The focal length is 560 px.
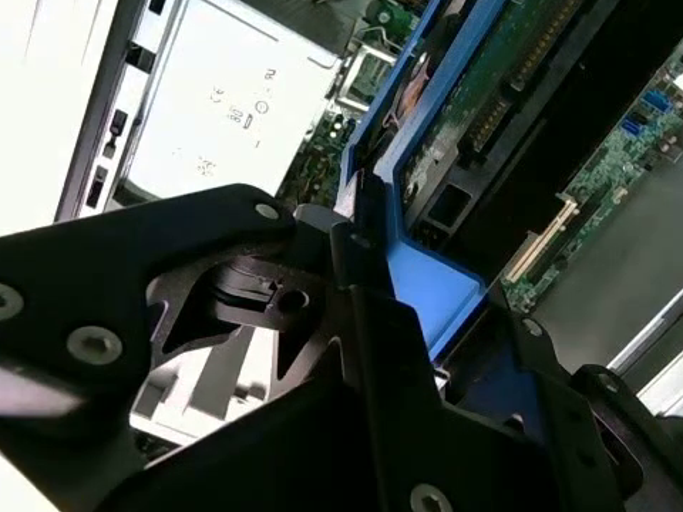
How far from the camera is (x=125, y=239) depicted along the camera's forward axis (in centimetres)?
8.7

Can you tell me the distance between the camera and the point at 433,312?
13.7 centimetres

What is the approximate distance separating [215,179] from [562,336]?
29.3cm

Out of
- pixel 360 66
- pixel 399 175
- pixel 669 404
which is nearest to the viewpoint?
pixel 399 175

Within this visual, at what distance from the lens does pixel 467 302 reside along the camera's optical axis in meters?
0.134

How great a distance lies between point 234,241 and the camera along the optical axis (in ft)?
0.326

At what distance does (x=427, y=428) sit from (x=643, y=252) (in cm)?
37.7

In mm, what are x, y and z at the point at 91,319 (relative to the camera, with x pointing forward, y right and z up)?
(72, -31, -8)

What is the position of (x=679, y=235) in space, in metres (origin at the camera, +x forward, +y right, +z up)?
(0.364, 0.228, 0.014)

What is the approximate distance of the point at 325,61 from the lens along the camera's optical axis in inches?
10.95

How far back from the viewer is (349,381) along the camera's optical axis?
0.083 metres

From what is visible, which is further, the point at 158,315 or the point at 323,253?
the point at 323,253

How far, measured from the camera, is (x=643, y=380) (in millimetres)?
339

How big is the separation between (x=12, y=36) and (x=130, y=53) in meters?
0.054

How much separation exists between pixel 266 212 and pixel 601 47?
0.244ft

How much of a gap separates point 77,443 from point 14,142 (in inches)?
11.04

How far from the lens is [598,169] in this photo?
0.437 metres

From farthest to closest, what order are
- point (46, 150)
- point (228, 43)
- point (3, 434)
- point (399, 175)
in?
1. point (46, 150)
2. point (228, 43)
3. point (399, 175)
4. point (3, 434)

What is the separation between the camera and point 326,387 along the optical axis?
84 mm

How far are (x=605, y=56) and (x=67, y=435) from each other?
114 mm

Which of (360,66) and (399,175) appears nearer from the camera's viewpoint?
(399,175)

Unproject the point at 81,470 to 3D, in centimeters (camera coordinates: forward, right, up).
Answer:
(6.6, -3.0, -2.5)

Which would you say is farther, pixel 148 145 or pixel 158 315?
pixel 148 145
